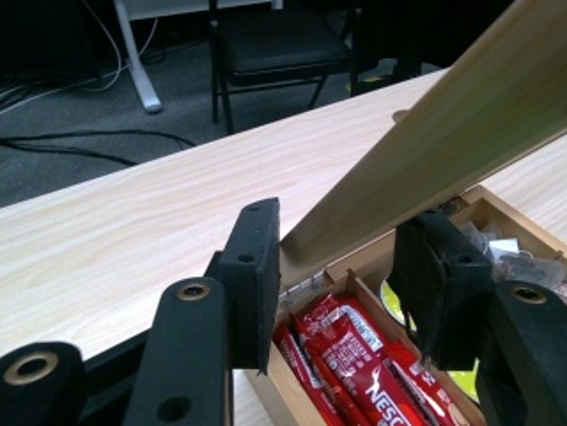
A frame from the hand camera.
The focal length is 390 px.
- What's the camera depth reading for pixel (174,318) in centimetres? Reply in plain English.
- The camera is separated from pixel (174,318) by 6.3 cm.
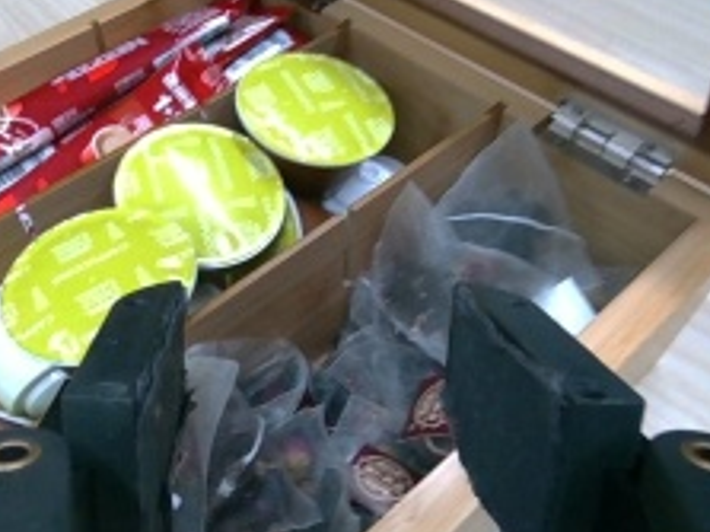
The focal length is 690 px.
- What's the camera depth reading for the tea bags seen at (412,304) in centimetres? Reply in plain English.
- The camera is separated from the tea bags seen at (412,304) by 19.2 cm.
